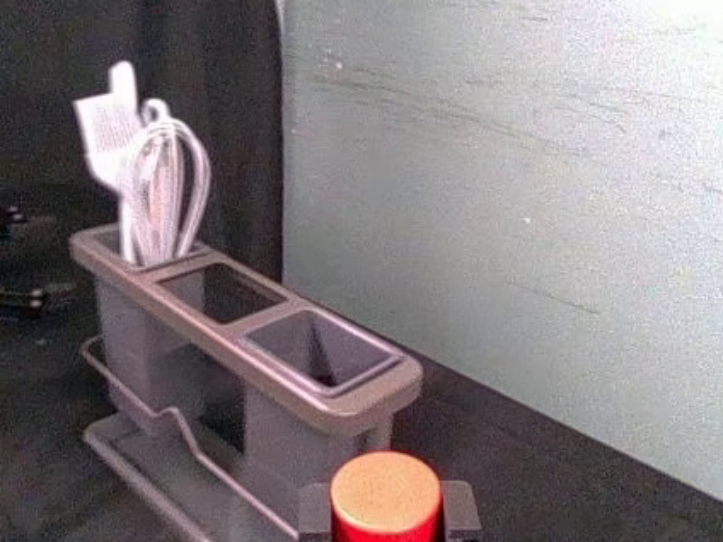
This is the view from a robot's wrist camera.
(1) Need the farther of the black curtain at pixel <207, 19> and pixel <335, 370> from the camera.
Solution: black curtain at pixel <207, 19>
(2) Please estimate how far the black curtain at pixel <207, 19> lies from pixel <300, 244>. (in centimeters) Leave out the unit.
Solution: 37.6
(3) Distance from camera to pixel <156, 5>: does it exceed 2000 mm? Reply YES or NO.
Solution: NO
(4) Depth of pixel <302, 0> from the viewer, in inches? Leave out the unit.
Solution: 37.5
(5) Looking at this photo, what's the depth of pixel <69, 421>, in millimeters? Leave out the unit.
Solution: 488
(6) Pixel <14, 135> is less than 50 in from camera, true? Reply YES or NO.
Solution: YES
